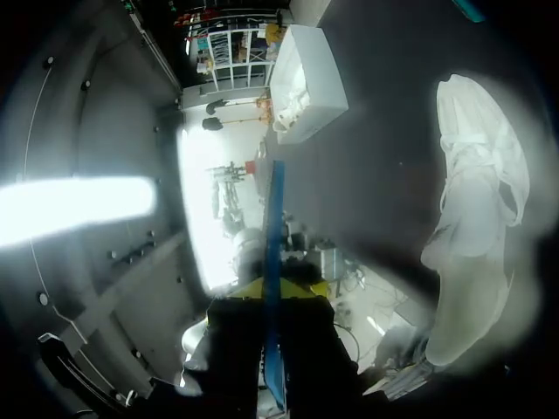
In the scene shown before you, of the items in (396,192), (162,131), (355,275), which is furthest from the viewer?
(162,131)

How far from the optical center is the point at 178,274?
14.118 feet

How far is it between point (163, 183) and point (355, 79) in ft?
17.253

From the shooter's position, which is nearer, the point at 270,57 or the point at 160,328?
the point at 270,57

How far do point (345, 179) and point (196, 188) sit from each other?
480.1cm

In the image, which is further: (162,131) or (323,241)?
(162,131)

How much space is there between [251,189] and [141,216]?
2.731m

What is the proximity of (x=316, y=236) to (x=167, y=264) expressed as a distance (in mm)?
3543

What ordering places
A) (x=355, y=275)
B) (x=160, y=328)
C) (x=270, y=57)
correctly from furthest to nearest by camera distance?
(x=160, y=328) > (x=270, y=57) > (x=355, y=275)

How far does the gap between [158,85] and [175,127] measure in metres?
1.411

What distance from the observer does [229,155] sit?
4624 mm

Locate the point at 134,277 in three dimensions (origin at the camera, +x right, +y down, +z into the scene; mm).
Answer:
(-2152, 1022, 2142)

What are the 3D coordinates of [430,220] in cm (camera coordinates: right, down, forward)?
(23.4, 1.3, 20.1)

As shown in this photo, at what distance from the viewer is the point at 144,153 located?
335.3 centimetres

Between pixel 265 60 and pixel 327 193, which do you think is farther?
pixel 265 60

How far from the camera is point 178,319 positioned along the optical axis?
3.690m

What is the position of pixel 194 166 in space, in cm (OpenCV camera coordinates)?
(-214.5, -123.3, 459.4)

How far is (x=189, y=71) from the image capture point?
374.0 centimetres

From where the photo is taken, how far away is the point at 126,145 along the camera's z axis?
2.611 metres

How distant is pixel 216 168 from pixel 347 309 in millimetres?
2275

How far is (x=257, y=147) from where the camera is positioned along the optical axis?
184.03 inches

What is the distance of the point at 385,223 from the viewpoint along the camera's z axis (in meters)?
0.314

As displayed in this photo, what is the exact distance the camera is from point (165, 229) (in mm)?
4281
